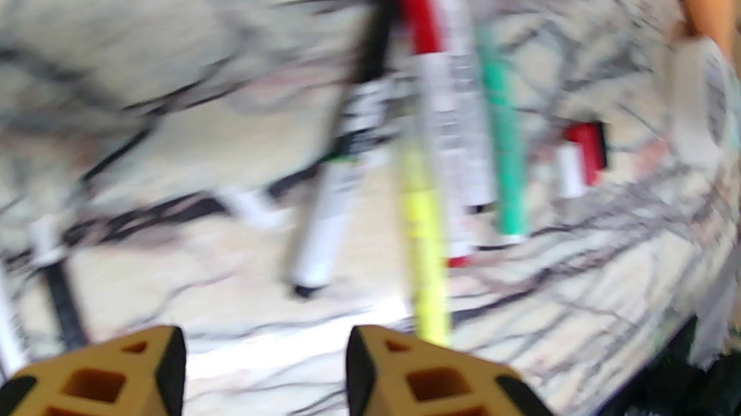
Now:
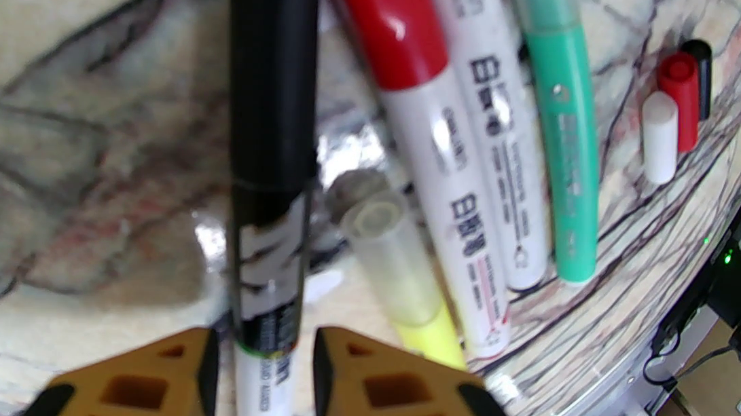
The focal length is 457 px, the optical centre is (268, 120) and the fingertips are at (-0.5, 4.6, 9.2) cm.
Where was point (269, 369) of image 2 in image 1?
[341, 175]
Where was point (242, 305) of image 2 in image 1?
[344, 125]
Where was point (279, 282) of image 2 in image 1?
[366, 113]
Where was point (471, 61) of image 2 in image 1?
[453, 56]
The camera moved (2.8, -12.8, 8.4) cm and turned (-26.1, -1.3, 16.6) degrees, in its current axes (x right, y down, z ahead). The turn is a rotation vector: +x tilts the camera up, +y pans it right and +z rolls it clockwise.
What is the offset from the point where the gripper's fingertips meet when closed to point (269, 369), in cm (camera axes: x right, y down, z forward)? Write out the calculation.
Match in image 1: (341, 175)
Lens distortion: too large to triangulate
Depth: about 9.3 cm
Right of the camera: about 0.0 cm
Down from the camera: about 5.8 cm
Offset = (right, down, depth) - fingertips = (0.0, 5.8, 9.3) - (-0.5, 4.6, 9.2) = (0.5, 1.2, 0.1) cm
Between the fingers? maybe
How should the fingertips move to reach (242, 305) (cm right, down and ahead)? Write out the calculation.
Match in image 1: (344, 125)
Lens distortion: small
Corrected for the turn = (344, 125) rotated by (26.1, 1.3, -16.6) degrees = (330, -123)
Parallax in y = -123 - 305 = -428 px
Pixels from centre = -123 - 120 = -243 px
Depth = (focal length * move down - pixels from centre * move ahead) / parallax = (457 * (-12.8) - (-243) * 8.4) / (-428) = (-5849.6 - (-2041.2)) / (-428) = -3808.4 / (-428) = 8.9 cm
Right of the camera: about -0.5 cm
Down from the camera: about 3.9 cm
Offset = (right, down, depth) - fingertips = (-0.5, 3.9, 8.9) - (-0.5, 4.6, 9.2) = (0.0, -0.7, -0.3) cm
Between the fingers? yes
